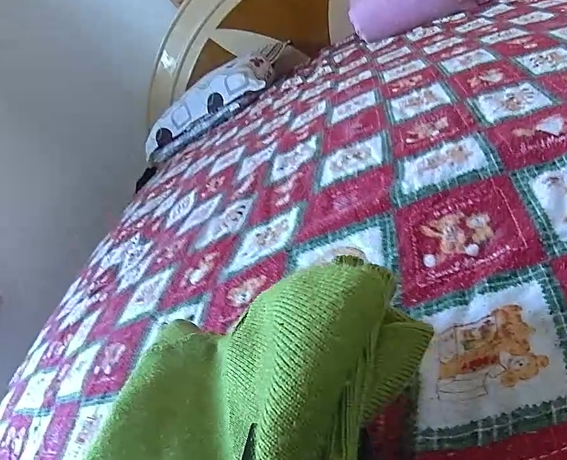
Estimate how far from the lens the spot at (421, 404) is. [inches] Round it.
Depth: 6 inches.
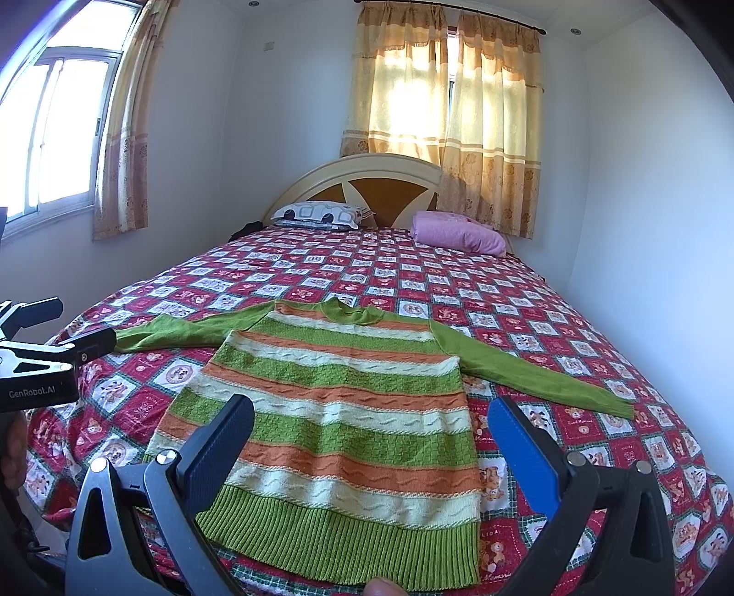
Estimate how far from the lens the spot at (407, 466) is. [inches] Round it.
Depth: 11 inches.
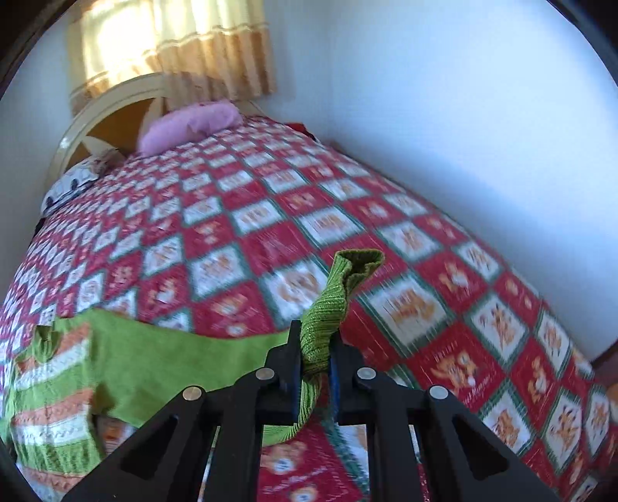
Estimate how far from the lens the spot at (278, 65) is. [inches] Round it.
Depth: 48 inches.
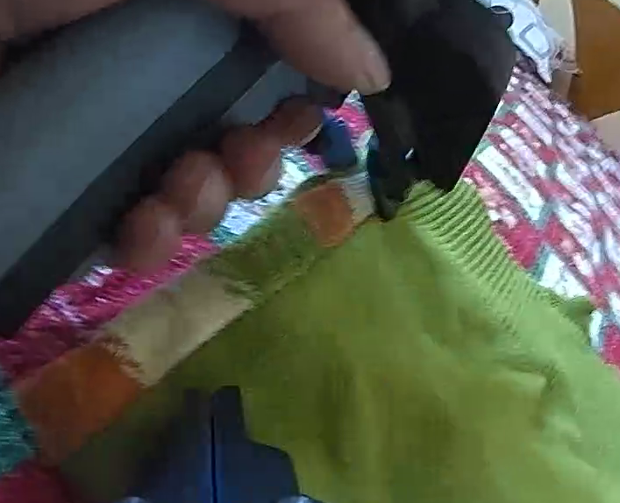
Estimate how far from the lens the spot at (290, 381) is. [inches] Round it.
Depth: 6 inches.
